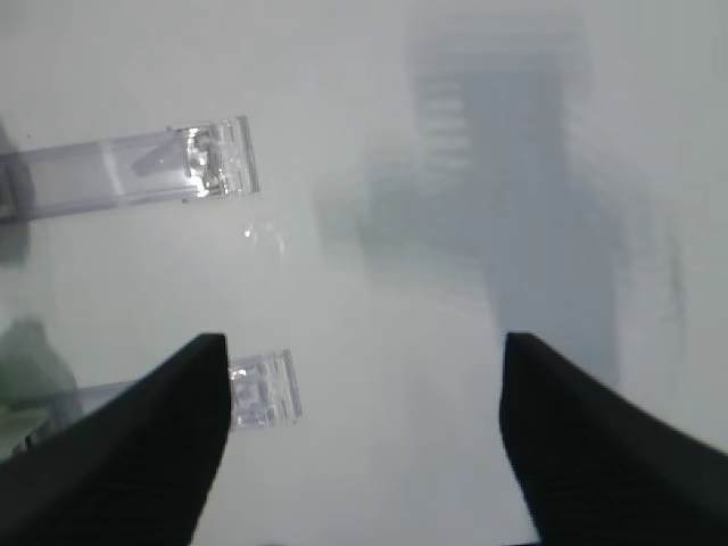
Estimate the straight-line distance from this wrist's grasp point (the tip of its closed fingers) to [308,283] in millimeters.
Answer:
171

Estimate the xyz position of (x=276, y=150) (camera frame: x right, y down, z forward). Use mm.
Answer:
(-45, -52, 276)

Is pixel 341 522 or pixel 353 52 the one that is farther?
pixel 341 522

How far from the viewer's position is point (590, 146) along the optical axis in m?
0.282

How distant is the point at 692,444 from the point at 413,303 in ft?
0.719

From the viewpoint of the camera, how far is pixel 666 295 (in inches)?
11.78

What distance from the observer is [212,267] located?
286 mm

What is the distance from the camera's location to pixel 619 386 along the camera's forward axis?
0.308m

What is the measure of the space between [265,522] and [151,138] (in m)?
0.216

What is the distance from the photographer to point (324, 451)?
30.7 centimetres

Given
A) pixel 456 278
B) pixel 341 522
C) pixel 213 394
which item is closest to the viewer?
pixel 213 394

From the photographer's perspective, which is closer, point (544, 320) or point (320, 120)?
point (320, 120)

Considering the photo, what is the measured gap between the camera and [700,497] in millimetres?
60

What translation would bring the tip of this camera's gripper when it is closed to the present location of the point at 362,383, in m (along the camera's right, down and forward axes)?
(-0.002, 0.045, 0.179)

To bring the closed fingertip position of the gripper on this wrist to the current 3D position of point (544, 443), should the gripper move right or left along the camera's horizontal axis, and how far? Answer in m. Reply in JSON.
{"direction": "right", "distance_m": 0.032}

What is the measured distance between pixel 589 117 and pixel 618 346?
0.123m

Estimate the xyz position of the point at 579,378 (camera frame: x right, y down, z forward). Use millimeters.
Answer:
(37, 21, 97)

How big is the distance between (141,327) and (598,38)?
0.271m

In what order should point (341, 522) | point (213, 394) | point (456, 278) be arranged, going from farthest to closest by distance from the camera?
point (341, 522) > point (456, 278) > point (213, 394)

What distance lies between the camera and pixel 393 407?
0.305 metres

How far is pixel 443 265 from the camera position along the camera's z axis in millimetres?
291

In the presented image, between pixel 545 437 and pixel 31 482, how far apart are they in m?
0.078

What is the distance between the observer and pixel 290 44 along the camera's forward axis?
0.875 ft

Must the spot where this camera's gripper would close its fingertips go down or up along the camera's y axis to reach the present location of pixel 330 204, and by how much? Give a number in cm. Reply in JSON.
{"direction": "up", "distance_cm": 5.1}

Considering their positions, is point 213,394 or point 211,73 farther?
point 211,73

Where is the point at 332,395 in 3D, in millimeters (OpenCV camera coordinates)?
(-19, 76, 302)

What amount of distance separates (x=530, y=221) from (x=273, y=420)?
0.570 ft
